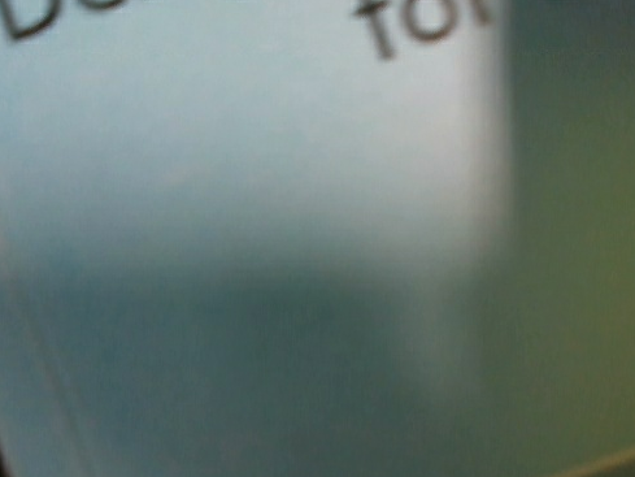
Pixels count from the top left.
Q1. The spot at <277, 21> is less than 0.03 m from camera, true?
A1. no

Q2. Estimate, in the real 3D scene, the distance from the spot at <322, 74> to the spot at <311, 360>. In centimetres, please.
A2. 2.1 cm

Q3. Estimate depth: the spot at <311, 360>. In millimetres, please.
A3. 57 mm

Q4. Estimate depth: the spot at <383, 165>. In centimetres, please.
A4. 5.8 cm

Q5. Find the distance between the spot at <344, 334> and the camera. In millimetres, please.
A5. 57 mm

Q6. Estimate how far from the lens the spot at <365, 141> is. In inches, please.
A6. 2.3 in

